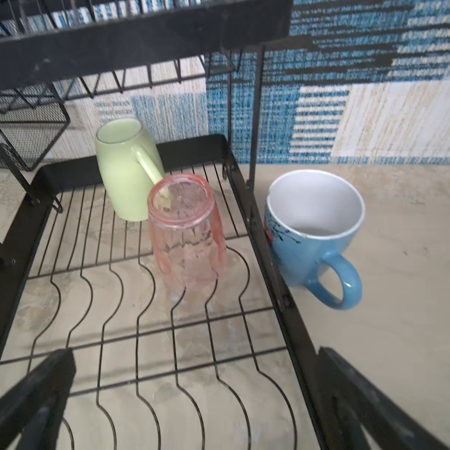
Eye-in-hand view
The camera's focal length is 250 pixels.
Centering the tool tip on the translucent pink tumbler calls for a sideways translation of 0.8 centimeters left.
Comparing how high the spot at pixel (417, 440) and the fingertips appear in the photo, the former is lower.
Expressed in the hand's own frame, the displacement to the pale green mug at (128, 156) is 7.6 centimeters left, 2.2 centimeters up and 22.5 centimeters forward.
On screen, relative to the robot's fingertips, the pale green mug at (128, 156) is higher.
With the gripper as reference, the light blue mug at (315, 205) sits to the right.
